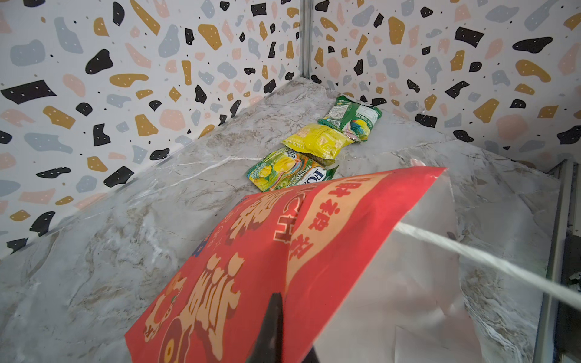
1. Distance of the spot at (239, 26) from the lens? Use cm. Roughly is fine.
51 cm or so.
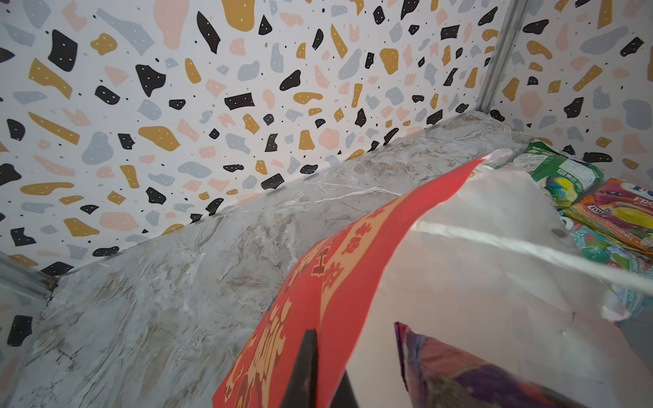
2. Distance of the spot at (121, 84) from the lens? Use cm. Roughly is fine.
36 cm or so.
